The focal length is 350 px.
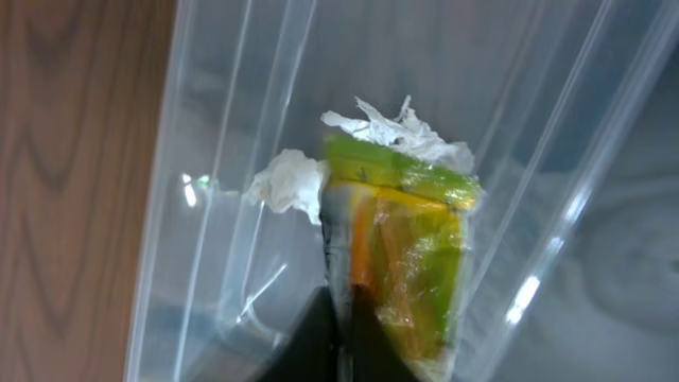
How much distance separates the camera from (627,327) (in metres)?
0.195

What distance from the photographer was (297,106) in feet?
0.693

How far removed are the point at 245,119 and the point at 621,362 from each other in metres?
0.270

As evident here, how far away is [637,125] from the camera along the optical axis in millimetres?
175

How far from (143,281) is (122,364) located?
0.092 metres

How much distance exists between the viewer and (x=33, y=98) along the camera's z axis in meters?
0.254

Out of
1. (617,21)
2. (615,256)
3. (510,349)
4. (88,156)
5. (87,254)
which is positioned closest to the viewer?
(617,21)

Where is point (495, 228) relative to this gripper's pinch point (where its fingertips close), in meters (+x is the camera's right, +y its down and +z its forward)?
(0.095, -0.011, 0.110)

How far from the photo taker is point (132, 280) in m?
0.275

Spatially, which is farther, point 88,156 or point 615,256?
point 88,156

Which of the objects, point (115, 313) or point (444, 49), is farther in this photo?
point (115, 313)

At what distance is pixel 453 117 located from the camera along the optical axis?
0.638 feet

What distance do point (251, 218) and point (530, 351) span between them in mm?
200

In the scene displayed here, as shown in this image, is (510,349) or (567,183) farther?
(510,349)

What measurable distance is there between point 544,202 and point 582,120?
0.156 ft

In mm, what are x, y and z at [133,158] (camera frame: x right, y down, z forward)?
(-148, -22, 248)

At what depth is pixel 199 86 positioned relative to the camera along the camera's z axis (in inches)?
8.82

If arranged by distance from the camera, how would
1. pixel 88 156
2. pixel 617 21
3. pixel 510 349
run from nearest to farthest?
pixel 617 21
pixel 510 349
pixel 88 156

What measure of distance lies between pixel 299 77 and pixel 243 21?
0.049 m

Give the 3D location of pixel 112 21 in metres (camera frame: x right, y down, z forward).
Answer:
(-0.149, -0.111, 0.227)

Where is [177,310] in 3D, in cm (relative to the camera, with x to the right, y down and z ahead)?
(-12.5, 9.6, 27.1)

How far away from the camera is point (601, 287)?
0.196 m

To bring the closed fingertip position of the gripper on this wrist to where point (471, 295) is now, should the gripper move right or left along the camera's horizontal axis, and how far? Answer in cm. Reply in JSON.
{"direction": "right", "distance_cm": 8.5}

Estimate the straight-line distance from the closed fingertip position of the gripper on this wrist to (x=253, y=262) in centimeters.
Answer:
16.0

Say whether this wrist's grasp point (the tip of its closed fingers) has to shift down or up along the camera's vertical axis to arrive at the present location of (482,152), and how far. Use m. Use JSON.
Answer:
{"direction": "up", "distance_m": 0.056}

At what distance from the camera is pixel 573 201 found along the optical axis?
19.1 centimetres

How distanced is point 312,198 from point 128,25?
169 millimetres
